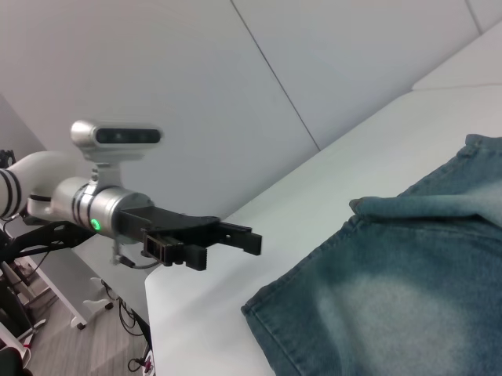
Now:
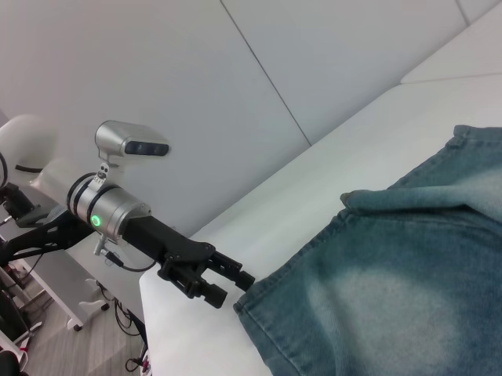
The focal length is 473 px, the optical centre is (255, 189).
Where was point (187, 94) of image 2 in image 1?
[198, 96]
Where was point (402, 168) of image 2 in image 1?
[413, 176]
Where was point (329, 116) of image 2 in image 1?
[339, 121]
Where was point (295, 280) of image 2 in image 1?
[302, 285]
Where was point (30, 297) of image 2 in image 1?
[35, 294]
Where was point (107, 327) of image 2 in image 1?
[110, 326]
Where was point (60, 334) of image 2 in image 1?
[63, 331]
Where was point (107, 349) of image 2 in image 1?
[110, 349]
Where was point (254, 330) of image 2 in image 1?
[260, 335]
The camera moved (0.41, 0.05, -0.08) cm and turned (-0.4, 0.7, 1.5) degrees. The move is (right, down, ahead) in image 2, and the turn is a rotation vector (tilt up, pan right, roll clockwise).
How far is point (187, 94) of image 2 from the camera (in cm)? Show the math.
Same point in image 1: (198, 96)
Lens distortion: small
Corrected for the turn = (198, 96) rotated by (0.4, -0.7, -1.5) degrees = (190, 94)
Parallax in x = 190 - 187 = 3 px, too small to triangulate
Estimated depth ~ 84.6 cm
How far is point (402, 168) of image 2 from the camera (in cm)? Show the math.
Same point in image 1: (413, 176)
Lens distortion: small
Corrected for the turn = (413, 176) rotated by (0.4, -0.7, -1.5) degrees = (406, 169)
Parallax in x = 406 - 402 = 4 px, too small to triangulate
Estimated depth ~ 59.5 cm
